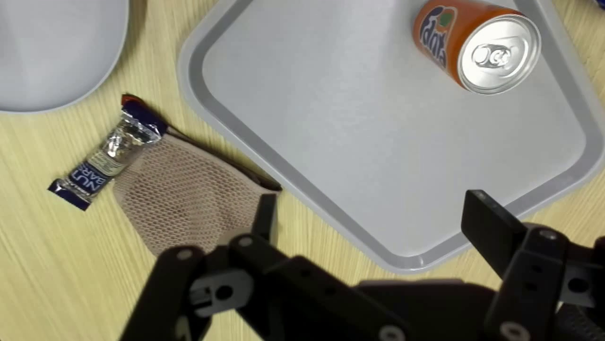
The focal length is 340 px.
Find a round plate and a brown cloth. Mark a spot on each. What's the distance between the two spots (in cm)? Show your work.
Round plate: pixel (62, 34), depth ≈ 31.4 cm
Brown cloth: pixel (187, 197), depth ≈ 38.5 cm
Offset in the image plane ≈ 17.8 cm
Depth offset = 38.5 − 31.4 = 7.1 cm
Straight-line distance = √(offset in the image plane² + depth offset²) = √(17.8² + 7.1²) = 19.2 cm
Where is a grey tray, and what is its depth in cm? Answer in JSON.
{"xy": [309, 81], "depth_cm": 34.3}
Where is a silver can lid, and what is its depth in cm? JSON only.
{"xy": [498, 56], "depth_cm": 23.2}
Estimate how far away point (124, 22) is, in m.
0.299
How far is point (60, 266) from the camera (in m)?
0.478
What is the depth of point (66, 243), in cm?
45.6
